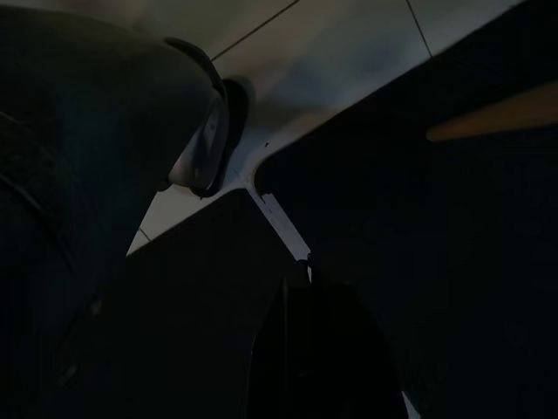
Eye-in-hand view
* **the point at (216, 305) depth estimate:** 0.674 m
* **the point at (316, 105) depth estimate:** 0.589 m
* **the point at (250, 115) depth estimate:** 0.601 m
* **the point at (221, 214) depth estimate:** 0.658 m
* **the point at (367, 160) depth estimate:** 0.624 m
